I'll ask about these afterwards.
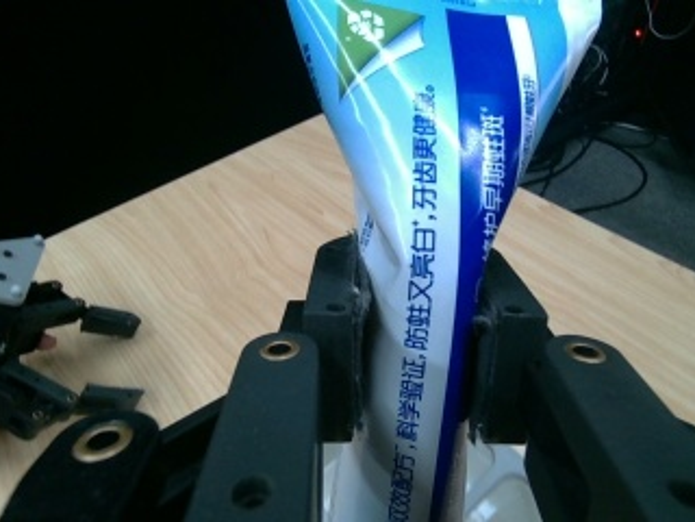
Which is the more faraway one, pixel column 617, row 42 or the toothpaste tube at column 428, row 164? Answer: Pixel column 617, row 42.
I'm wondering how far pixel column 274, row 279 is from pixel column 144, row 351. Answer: About 12.0 centimeters.
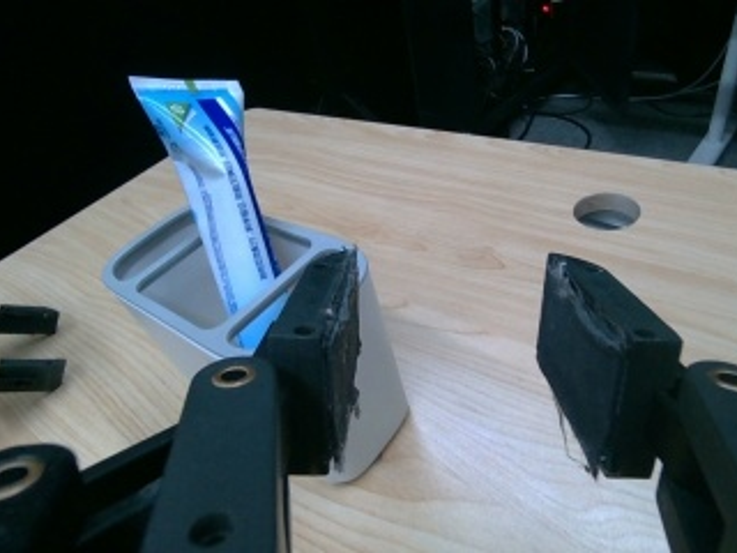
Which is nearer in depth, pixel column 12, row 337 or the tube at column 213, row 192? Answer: The tube at column 213, row 192.
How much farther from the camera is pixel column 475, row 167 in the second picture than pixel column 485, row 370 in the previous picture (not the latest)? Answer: 39.4 centimeters.
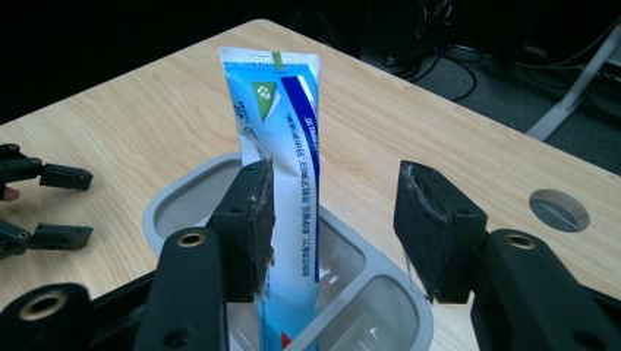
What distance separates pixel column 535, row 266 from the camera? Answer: About 6.0 centimeters.
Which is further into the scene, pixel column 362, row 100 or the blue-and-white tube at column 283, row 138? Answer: Pixel column 362, row 100.
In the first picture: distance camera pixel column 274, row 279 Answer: About 42.5 centimeters.
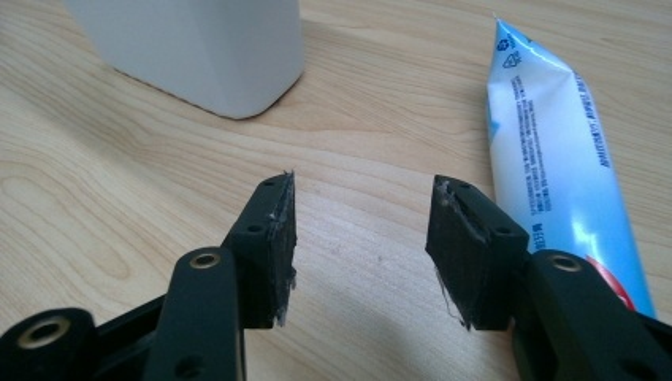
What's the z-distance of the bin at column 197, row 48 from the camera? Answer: About 16.5 centimeters.
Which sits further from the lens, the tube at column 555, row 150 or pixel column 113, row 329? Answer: The tube at column 555, row 150.
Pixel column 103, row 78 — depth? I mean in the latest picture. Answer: About 23.5 centimeters.
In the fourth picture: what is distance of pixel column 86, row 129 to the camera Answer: About 20.6 centimeters.
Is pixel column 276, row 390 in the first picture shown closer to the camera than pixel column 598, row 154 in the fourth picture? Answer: Yes.
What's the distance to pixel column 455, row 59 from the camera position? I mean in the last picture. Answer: About 23.4 centimeters.
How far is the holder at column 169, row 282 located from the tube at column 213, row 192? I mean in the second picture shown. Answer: About 5.7 centimeters.
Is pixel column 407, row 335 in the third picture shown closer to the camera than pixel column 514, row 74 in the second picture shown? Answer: Yes.
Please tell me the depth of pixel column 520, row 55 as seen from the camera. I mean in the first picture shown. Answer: About 7.5 centimeters.
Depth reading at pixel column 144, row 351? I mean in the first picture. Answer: About 38.3 centimeters.
